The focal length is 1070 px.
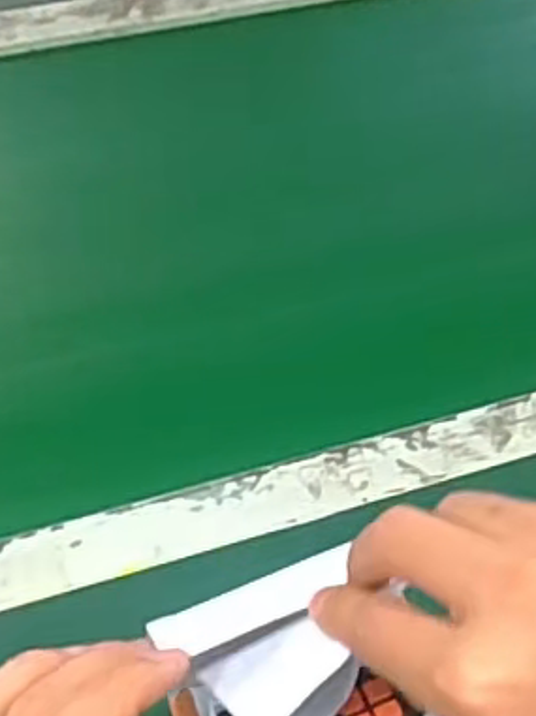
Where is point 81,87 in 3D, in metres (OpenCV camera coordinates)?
(-0.144, -0.211, 0.886)

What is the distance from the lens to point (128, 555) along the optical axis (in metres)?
0.547

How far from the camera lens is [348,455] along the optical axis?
579 millimetres

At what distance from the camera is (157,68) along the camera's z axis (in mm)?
908

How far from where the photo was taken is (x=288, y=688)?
0.323 meters

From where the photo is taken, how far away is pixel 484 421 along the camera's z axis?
23.29 inches

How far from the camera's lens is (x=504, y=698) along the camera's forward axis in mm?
240

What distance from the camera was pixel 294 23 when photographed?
93.4 centimetres

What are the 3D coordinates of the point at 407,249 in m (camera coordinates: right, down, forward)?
(0.120, -0.092, 0.914)

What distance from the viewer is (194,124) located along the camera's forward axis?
932mm

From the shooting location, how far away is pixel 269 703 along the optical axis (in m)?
0.322

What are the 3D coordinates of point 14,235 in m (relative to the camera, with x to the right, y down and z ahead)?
(-0.196, -0.093, 0.877)
